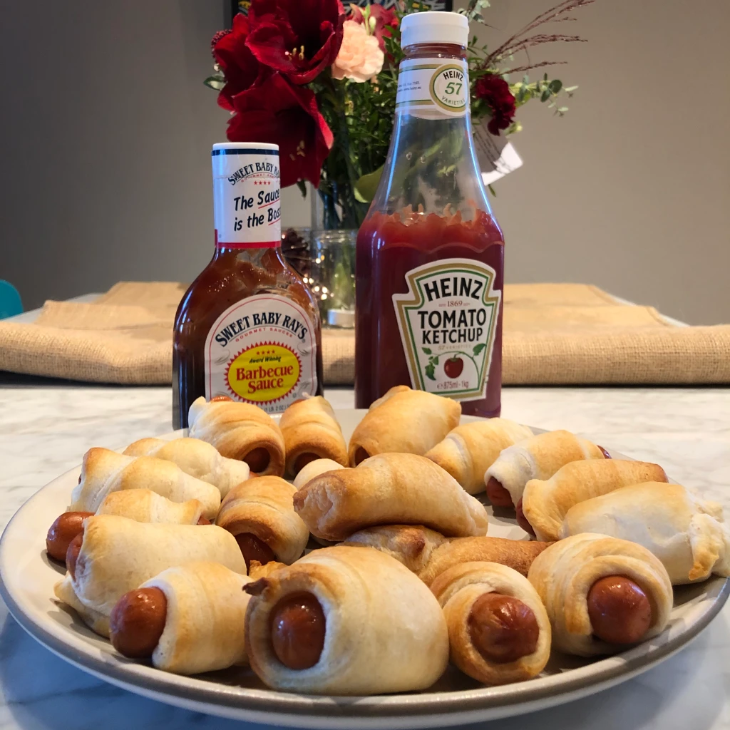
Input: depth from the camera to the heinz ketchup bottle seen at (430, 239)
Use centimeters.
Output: 76.7
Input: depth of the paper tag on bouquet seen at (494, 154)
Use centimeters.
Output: 102.4
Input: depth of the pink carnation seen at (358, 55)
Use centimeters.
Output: 92.6
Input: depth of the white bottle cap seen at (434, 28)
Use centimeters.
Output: 73.0
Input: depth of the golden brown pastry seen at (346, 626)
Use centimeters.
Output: 47.7
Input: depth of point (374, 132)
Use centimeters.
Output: 100.2
